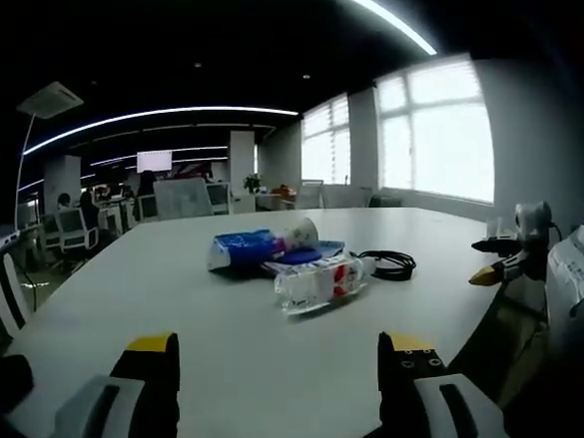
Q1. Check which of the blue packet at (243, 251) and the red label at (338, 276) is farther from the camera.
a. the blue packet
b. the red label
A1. a. the blue packet

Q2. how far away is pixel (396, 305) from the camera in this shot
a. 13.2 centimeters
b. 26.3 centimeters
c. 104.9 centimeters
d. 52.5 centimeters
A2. b. 26.3 centimeters

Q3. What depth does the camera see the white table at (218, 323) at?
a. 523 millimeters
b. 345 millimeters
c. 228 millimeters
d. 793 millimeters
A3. c. 228 millimeters

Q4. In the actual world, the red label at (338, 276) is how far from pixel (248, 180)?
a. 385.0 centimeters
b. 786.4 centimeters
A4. a. 385.0 centimeters

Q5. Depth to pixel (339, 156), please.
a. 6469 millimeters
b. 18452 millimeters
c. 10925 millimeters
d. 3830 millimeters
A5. d. 3830 millimeters

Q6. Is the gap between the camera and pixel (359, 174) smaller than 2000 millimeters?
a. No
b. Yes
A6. a. No

